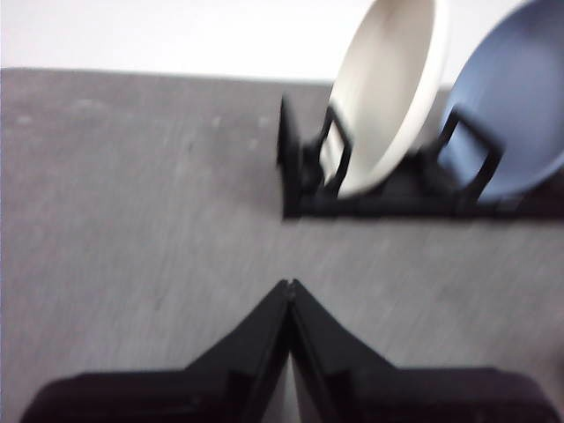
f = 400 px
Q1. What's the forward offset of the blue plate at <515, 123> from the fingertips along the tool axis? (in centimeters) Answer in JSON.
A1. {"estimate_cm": 31.7}

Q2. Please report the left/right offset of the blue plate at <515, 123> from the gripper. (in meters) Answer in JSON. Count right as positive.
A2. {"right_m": 0.234}

